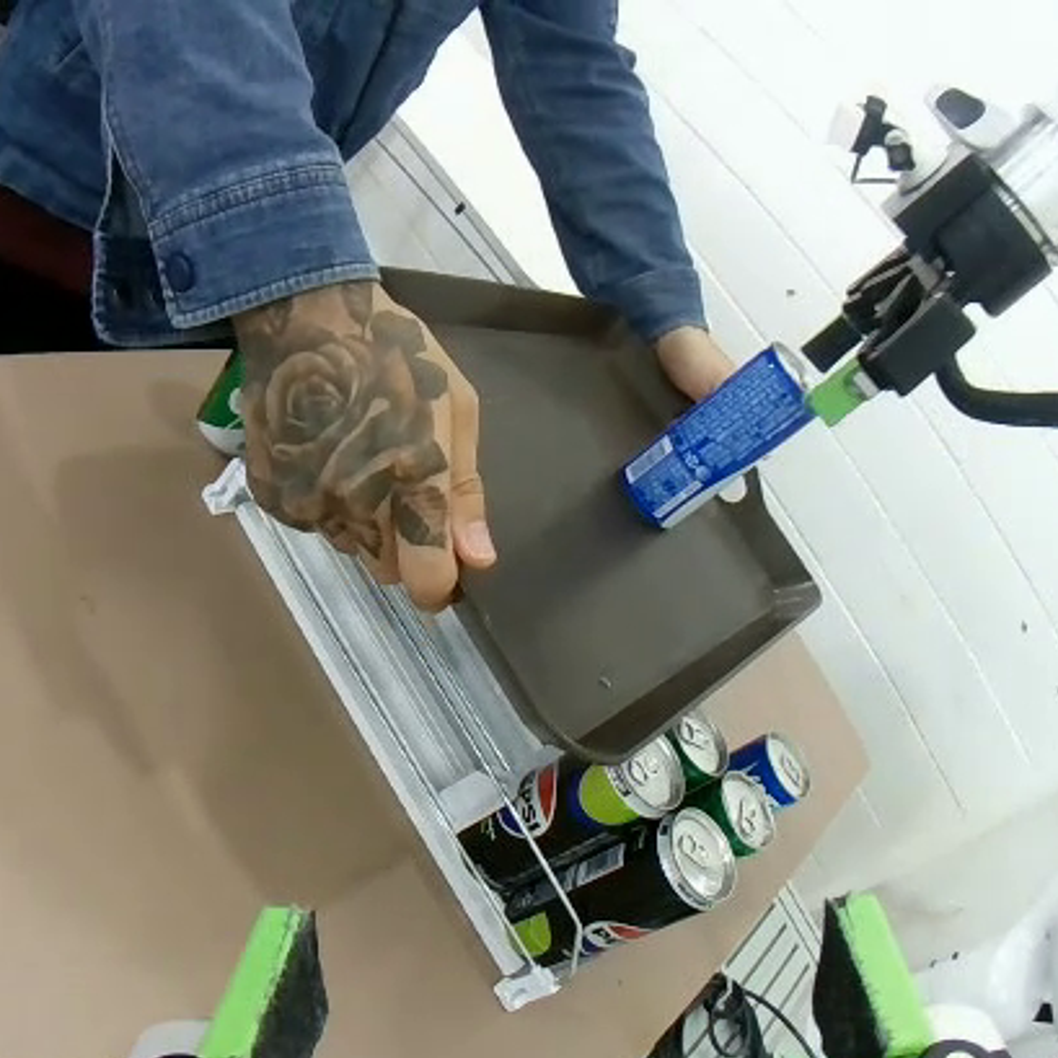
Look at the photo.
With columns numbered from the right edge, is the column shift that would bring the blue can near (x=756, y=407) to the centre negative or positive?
positive
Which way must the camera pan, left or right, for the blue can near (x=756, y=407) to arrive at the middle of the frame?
right
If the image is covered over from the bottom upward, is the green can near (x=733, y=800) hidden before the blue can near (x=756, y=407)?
yes
